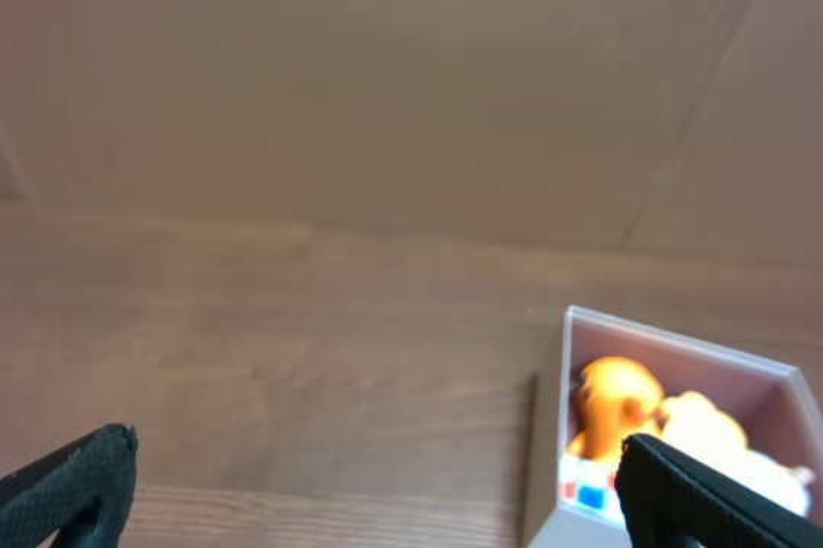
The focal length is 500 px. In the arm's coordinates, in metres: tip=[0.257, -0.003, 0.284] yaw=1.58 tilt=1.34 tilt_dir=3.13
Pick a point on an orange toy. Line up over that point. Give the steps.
Orange toy: at (619, 390)
Spot straight below the gripper: below the picture
Error right in the picture: about 0.232 m
Error up in the picture: about 0.213 m
Picture right, in the arm's axes = (cos(yaw), sin(yaw)) = (cos(1.58), sin(1.58)) = (-0.009, 1.000)
Picture up, in the arm's axes = (-sin(yaw), cos(yaw)) = (-1.000, -0.009)
Move = error right * picture right + error up * picture up = 0.232 * (-0.009, 1.000) + 0.213 * (-1.000, -0.009) = (-0.215, 0.230) m
New position = tip + move = (0.257, -0.003) + (-0.215, 0.230) = (0.042, 0.227) m
Length of the move = sqrt((-0.215)^2 + 0.230^2) = 0.315 m
Already lined up (within 0.02 m)? 0.315 >= 0.02, so no
